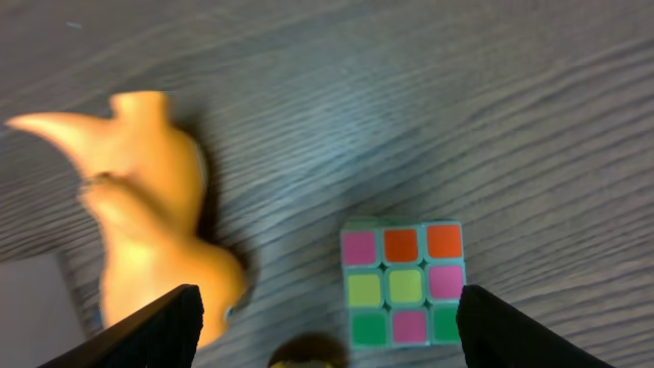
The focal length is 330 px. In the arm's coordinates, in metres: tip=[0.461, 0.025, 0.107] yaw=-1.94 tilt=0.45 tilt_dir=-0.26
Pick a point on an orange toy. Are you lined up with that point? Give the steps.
Orange toy: at (135, 157)
Going straight down, the gripper lands at: (334, 240)
Offset right in the picture ≈ -0.094 m
Offset up in the picture ≈ 0.047 m
Picture right, in the arm's axes = (cos(yaw), sin(yaw)) = (cos(-1.94), sin(-1.94)) = (-0.361, -0.933)
Picture up, in the arm's axes = (-sin(yaw), cos(yaw)) = (0.933, -0.361)
Move = offset right × picture right + offset up × picture up = -0.094 × (-0.361, -0.933) + 0.047 × (0.933, -0.361) = (0.078, 0.071) m
New position = tip + move = (0.461, 0.025) + (0.078, 0.071) = (0.539, 0.096) m
Length of the move = √(0.078² + 0.071²) = 0.105 m
Lined up (within 0.02 m)? 0.105 ≥ 0.02, so no
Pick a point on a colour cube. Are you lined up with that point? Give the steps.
Colour cube: at (401, 256)
Going straight down, the gripper lands at: (334, 240)
Offset right in the picture ≈ 0.032 m
Offset up in the picture ≈ 0.003 m
Picture right, in the arm's axes = (cos(yaw), sin(yaw)) = (cos(-1.94), sin(-1.94)) = (-0.361, -0.933)
Picture up, in the arm's axes = (-sin(yaw), cos(yaw)) = (0.933, -0.361)
Move = offset right × picture right + offset up × picture up = 0.032 × (-0.361, -0.933) + 0.003 × (0.933, -0.361) = (-0.009, -0.031) m
New position = tip + move = (0.461, 0.025) + (-0.009, -0.031) = (0.452, -0.006) m
Length of the move = √((-0.009)² + (-0.031)²) = 0.032 m
Lined up (within 0.02 m)? 0.032 ≥ 0.02, so no
